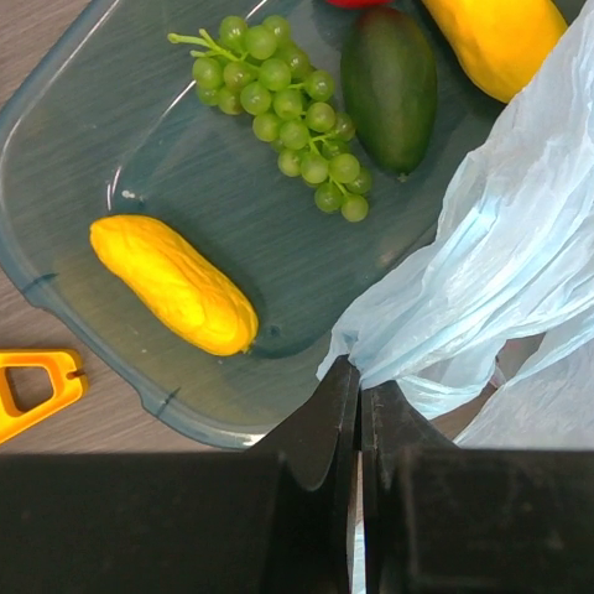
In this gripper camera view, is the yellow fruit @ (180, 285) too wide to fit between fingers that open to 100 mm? no
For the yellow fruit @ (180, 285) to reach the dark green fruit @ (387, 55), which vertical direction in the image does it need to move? up
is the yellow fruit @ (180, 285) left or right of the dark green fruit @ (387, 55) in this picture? left
